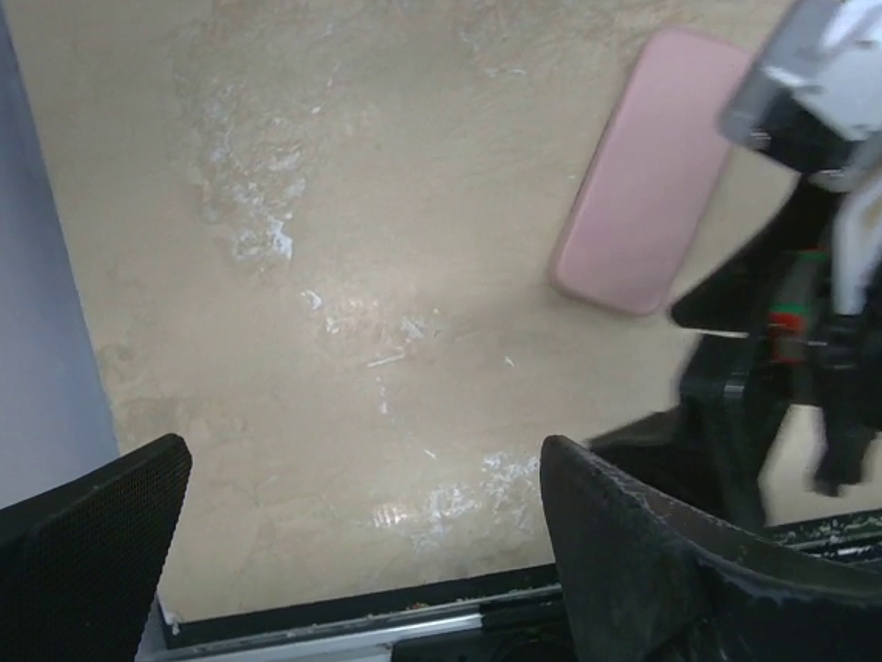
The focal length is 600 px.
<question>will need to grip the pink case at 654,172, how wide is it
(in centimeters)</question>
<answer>7.0 cm</answer>
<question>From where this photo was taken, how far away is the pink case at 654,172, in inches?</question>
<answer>13.7 in</answer>
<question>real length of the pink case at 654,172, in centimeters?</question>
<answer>16.3 cm</answer>
